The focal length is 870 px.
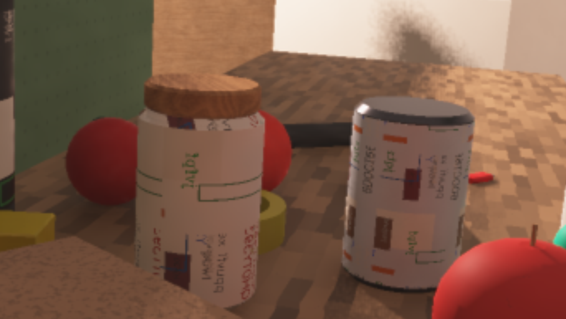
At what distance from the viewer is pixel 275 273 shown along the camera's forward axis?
21.61 inches

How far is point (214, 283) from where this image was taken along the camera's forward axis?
47.1 cm

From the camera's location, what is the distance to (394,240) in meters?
0.519

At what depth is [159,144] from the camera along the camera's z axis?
45.6 cm

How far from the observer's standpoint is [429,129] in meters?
0.502

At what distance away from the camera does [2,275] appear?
38.0 cm
